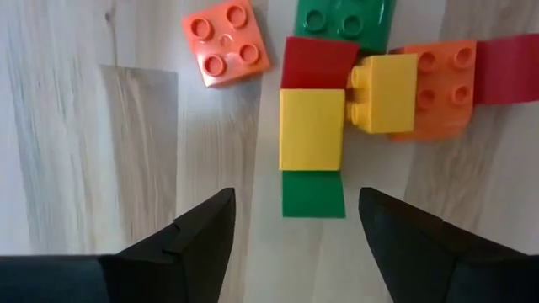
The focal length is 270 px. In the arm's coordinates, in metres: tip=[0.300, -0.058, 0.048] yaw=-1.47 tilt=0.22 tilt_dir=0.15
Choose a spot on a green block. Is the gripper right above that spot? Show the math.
Green block: pixel (313, 197)
Spot straight below the gripper: (293, 187)
Gap right in the image ≈ 0.010 m
Gap up in the image ≈ -0.005 m
Image right, in the arm's axes = (cos(yaw), sin(yaw)) = (cos(-1.47), sin(-1.47)) = (0.101, -0.995)
Image up, in the arm's axes = (-sin(yaw), cos(yaw)) = (0.995, 0.101)
Move = gap right × image right + gap up × image up = 0.010 × (0.101, -0.995) + (-0.005) × (0.995, 0.101) = (-0.004, -0.010) m
New position = tip + move = (0.300, -0.058) + (-0.004, -0.010) = (0.296, -0.068) m
Length of the move = √((-0.004)² + (-0.010)²) = 0.011 m
Lined up (within 0.02 m)? 0.011 < 0.02, so yes
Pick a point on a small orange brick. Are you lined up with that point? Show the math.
Small orange brick: pixel (221, 30)
Spot straight below the gripper: (293, 187)
Gap right in the image ≈ -0.032 m
Gap up in the image ≈ 0.071 m
Image right, in the arm's axes = (cos(yaw), sin(yaw)) = (cos(-1.47), sin(-1.47)) = (0.101, -0.995)
Image up, in the arm's axes = (-sin(yaw), cos(yaw)) = (0.995, 0.101)
Move = gap right × image right + gap up × image up = -0.032 × (0.101, -0.995) + 0.071 × (0.995, 0.101) = (0.067, 0.039) m
New position = tip + move = (0.300, -0.058) + (0.067, 0.039) = (0.367, -0.019) m
Length of the move = √(0.067² + 0.039²) = 0.078 m
Lined up (within 0.02 m)? 0.078 ≥ 0.02, so no
